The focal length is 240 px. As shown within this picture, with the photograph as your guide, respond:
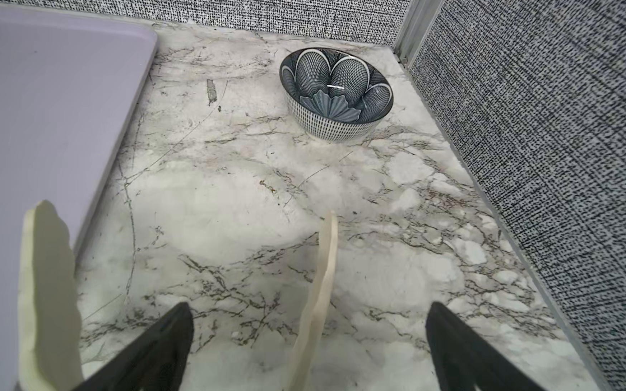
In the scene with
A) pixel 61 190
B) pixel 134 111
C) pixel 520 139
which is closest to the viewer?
pixel 61 190

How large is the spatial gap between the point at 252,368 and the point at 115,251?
0.121 metres

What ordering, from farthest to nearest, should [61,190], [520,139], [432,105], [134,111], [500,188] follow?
[432,105], [500,188], [520,139], [134,111], [61,190]

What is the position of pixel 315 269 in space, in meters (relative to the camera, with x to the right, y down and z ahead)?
(0.001, 0.053, 0.193)

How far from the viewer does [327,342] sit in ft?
0.555

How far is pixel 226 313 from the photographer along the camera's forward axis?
16.6 cm

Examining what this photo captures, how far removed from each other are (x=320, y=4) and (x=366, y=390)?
439 millimetres

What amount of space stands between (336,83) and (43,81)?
300mm

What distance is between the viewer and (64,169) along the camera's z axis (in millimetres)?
190

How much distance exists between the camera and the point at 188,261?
17.8 centimetres

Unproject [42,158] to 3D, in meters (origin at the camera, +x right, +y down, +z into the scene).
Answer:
(-0.219, -0.028, 0.191)

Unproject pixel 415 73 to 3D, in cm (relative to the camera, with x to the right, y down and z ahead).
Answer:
(19.7, -22.0, 45.0)

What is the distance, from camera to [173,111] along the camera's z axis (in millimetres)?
247

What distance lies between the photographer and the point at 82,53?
0.262 metres

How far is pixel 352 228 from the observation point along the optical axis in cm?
21.7

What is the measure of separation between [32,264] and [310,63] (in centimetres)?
25.6

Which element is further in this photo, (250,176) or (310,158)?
(310,158)

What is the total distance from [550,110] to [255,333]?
0.371m

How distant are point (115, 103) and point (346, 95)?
0.242 m

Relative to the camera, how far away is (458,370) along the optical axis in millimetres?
80

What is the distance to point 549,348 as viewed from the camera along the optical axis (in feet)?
0.639

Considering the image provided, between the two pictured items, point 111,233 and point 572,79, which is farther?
point 572,79

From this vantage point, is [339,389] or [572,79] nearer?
[339,389]
